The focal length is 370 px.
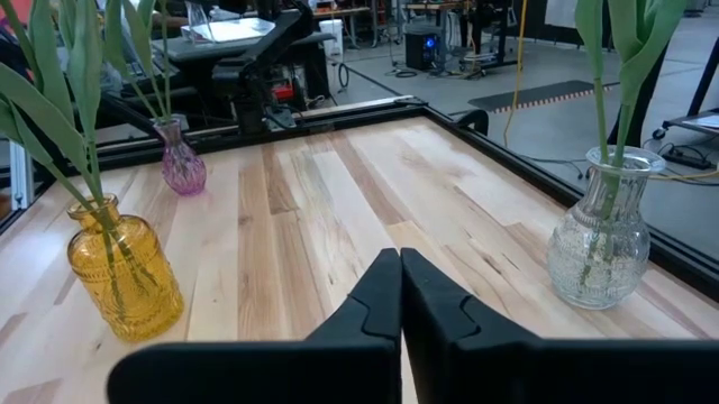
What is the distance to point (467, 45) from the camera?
5221 mm

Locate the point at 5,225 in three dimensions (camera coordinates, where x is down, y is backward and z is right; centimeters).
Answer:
(2.9, -52.3, -52.0)

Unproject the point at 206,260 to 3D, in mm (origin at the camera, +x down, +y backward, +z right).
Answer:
(64, -417, -182)

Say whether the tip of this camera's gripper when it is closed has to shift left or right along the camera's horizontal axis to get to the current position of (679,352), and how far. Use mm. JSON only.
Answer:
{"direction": "right", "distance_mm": 20}

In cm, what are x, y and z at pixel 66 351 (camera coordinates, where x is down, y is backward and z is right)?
(13.0, -31.8, -26.3)

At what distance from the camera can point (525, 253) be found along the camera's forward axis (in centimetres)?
38.6

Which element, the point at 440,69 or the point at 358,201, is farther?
the point at 440,69

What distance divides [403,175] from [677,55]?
18.484 feet

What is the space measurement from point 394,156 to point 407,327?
556mm

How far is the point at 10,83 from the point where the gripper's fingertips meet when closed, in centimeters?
23.7

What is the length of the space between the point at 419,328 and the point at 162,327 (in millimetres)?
324

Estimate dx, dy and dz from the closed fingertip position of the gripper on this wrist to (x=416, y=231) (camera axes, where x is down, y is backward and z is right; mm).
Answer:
(13, -327, 51)

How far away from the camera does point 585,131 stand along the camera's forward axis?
289.0 cm

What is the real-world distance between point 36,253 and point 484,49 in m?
5.637

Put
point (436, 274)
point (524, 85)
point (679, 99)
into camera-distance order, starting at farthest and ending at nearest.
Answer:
point (524, 85) → point (679, 99) → point (436, 274)

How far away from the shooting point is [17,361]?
314 millimetres

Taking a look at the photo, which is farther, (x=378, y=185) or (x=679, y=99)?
(x=679, y=99)

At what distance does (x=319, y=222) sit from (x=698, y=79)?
470.1 centimetres

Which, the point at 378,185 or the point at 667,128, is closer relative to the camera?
the point at 378,185

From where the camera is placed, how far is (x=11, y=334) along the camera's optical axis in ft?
1.119

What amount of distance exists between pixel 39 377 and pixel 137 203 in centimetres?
30.6

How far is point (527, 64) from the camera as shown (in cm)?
508.2

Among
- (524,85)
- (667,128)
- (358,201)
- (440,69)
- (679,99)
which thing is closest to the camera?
(358,201)

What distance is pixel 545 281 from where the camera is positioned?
1.149 feet

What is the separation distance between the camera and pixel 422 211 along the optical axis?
1.557ft

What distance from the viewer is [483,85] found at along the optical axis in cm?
427.9

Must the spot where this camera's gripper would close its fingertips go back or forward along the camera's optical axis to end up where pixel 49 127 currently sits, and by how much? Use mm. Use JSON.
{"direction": "forward", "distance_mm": 115}
